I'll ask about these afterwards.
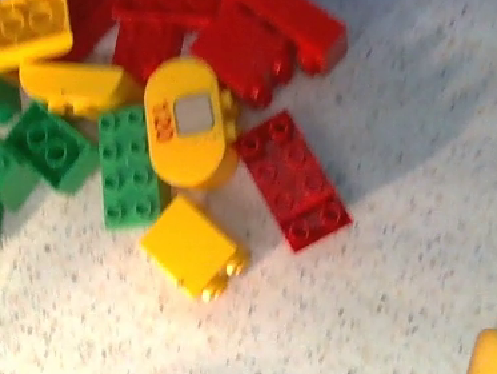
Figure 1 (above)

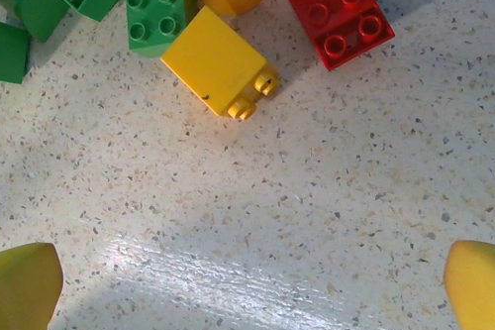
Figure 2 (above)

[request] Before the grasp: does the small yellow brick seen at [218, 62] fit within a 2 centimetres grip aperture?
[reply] No.
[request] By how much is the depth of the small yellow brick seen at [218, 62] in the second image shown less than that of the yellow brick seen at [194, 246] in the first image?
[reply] 7.6 centimetres.
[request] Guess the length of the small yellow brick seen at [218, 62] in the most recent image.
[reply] Around 4.7 centimetres.
